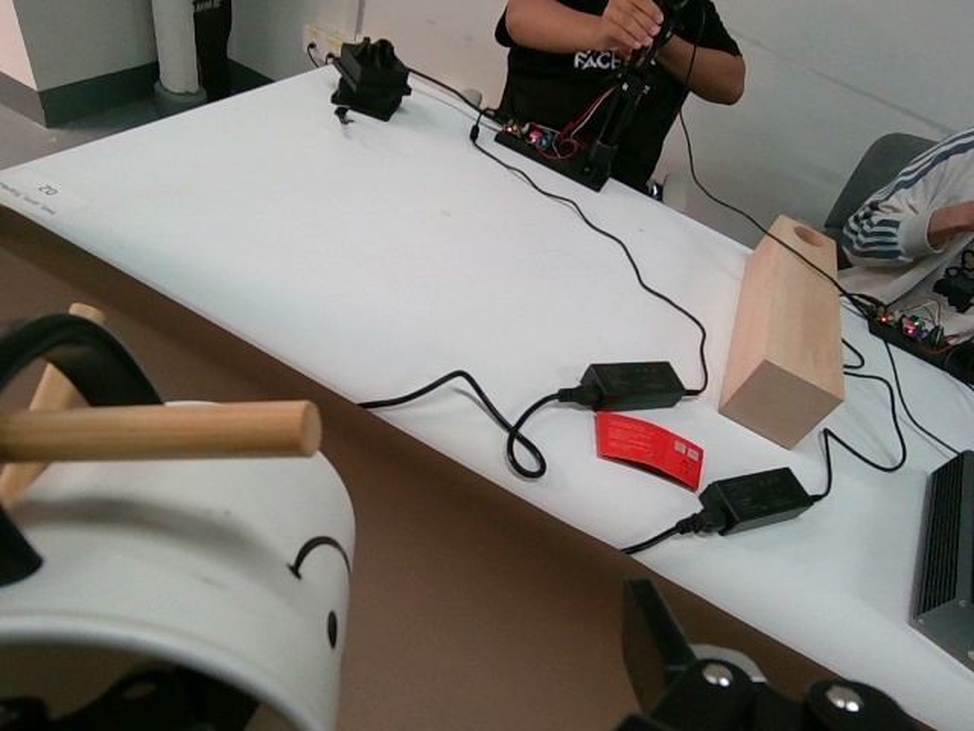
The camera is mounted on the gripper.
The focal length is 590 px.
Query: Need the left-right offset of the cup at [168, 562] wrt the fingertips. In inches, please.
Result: 2.0 left
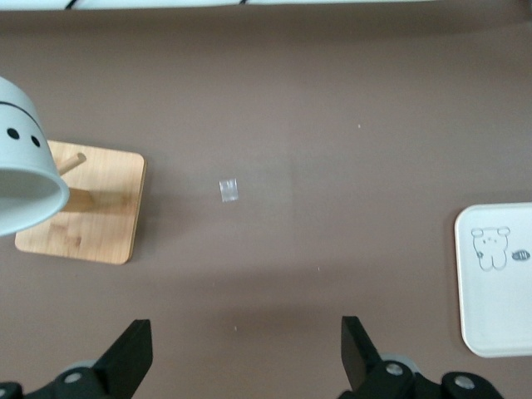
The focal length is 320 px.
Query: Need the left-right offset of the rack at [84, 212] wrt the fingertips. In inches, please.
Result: 9.9 left
